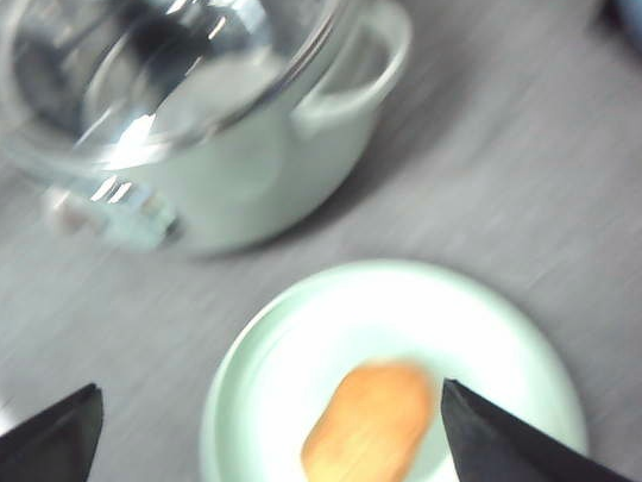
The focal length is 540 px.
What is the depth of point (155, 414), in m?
0.361
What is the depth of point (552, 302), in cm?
32.3
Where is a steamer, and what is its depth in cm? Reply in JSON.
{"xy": [240, 166], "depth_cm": 28.8}
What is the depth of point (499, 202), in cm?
35.3
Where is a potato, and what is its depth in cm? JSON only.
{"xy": [369, 433], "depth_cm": 26.6}
